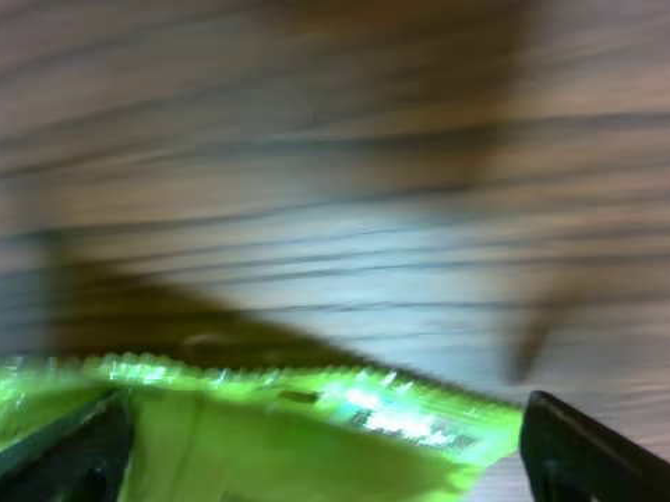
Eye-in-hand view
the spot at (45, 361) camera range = 0.102 metres.
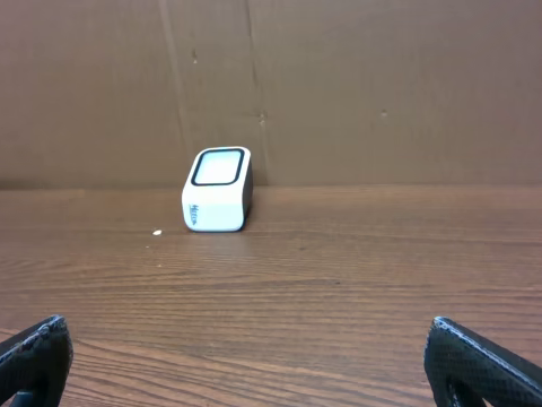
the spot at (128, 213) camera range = 0.620 metres.
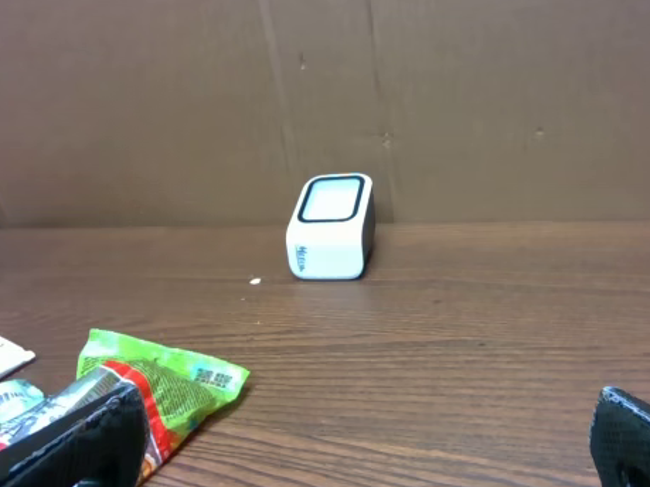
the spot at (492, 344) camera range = 0.385 metres.
